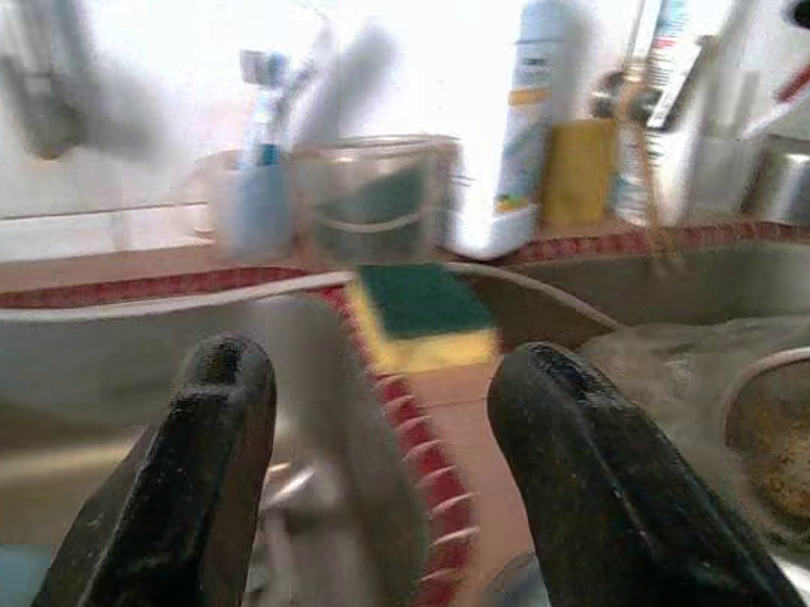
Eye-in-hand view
the sponge - width (millimetres):
80
the sponge z-depth (millimetres):
352
